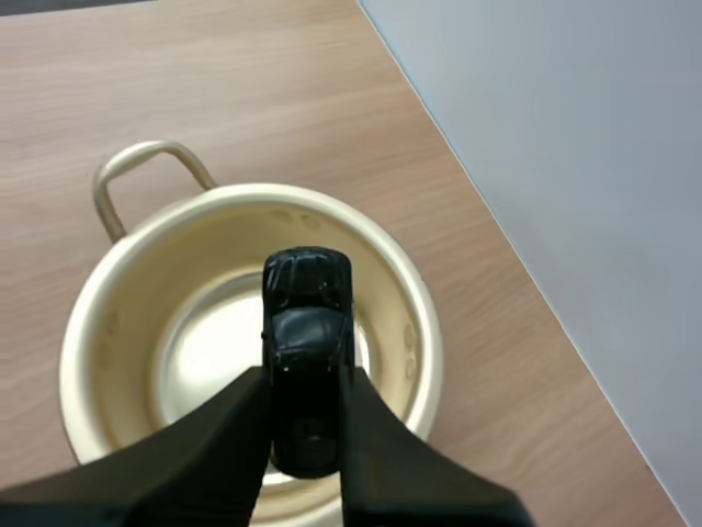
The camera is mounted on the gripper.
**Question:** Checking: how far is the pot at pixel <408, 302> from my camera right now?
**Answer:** It's 214 millimetres away.

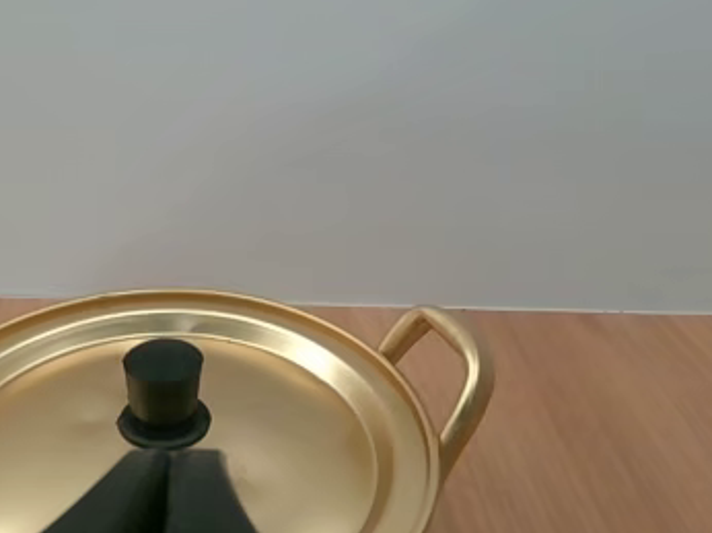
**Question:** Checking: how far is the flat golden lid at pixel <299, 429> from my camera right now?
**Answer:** It's 254 millimetres away.

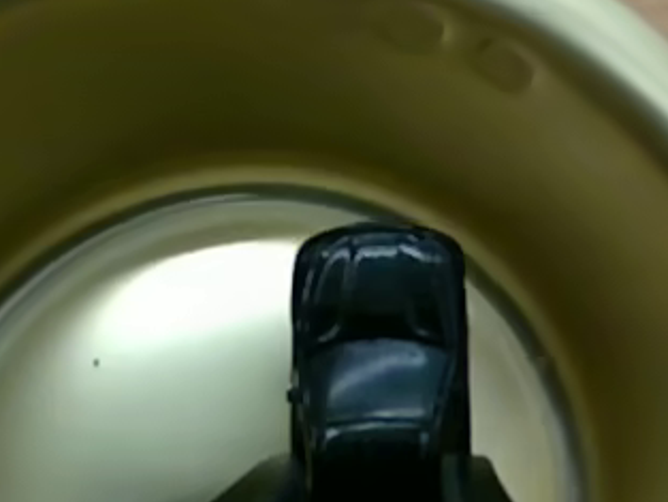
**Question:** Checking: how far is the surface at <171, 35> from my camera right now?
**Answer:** It's 127 millimetres away.

